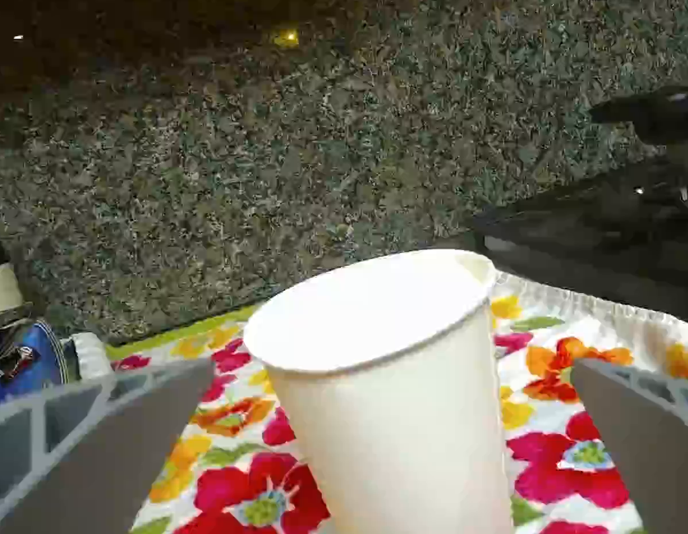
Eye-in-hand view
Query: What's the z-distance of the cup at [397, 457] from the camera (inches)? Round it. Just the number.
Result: 6
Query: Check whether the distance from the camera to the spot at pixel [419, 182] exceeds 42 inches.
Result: Nope.
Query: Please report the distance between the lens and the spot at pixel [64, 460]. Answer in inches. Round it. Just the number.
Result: 3
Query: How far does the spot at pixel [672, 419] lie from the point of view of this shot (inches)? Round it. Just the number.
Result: 3
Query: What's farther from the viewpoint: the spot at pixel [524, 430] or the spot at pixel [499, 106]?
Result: spot at pixel [499, 106]
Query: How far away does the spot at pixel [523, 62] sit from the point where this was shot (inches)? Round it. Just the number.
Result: 27
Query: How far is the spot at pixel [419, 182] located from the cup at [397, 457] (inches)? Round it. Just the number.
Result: 22
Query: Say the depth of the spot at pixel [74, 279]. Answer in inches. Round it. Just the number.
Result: 24
